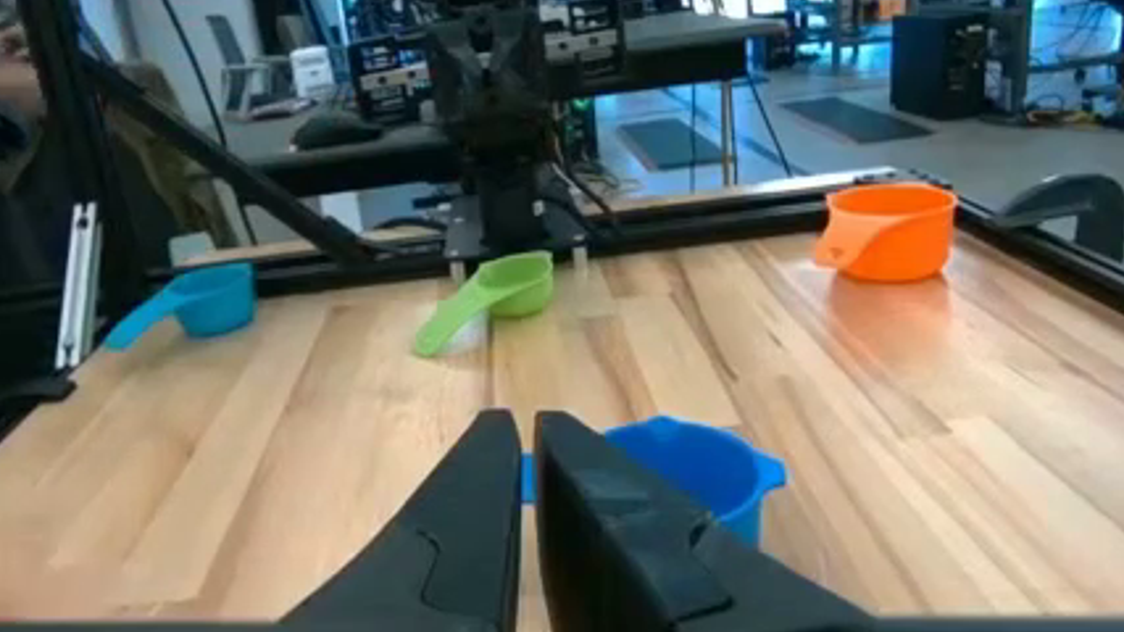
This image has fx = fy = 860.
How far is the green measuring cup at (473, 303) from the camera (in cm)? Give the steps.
Real span ≈ 10.6 cm
Edge pixels: (428, 322), (552, 271)
Span in pixels = √((552 − 428)² + (322 − 271)²) = 134 px
Depth = focal length × real span ÷ span in pixels = 860 × 10.6 ÷ 134 = 68.0 cm
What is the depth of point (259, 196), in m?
0.74
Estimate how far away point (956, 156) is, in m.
4.13
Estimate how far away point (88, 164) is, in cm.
73.7
